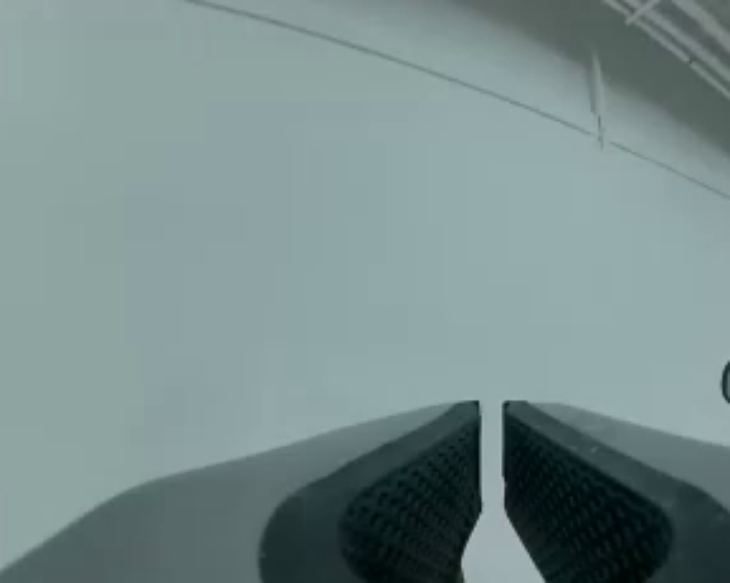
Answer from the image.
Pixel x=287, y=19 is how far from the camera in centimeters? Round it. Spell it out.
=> One hundred twenty-four centimetres
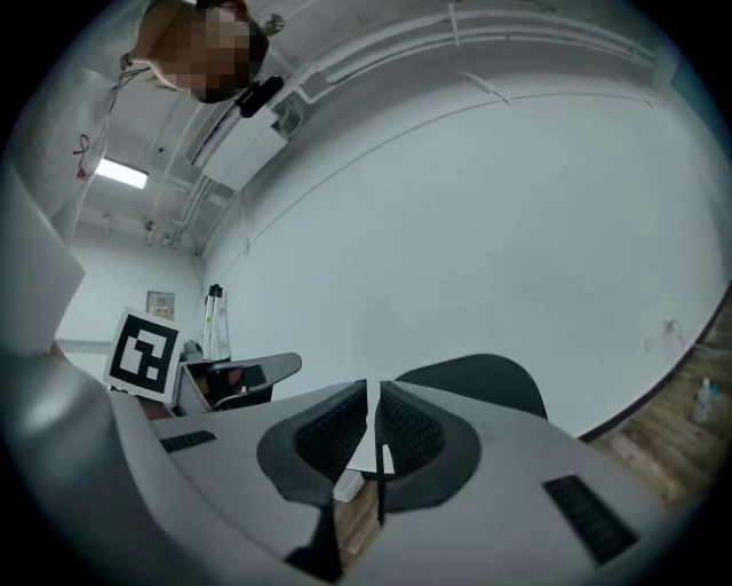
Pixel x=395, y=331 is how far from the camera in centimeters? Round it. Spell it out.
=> Eighty-four centimetres
